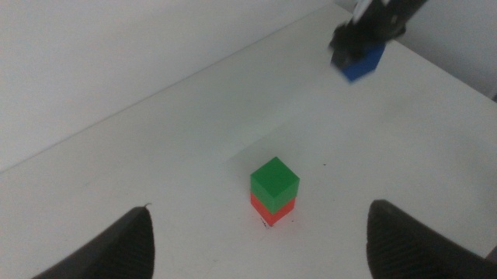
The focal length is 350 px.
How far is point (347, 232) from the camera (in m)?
0.543
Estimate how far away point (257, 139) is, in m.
0.655
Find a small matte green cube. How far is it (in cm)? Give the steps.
Location: (275, 181)
Opposite edges: (260, 168), (290, 201)
Size in the image = √((290 - 260)² + (201 - 168)²) = 45 px
Actual size ≈ 6.8 cm
Depth = focal length · actual size / size in the image = 350 · 6.8 / 45 = 52.9 cm
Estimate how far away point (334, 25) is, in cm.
83.2
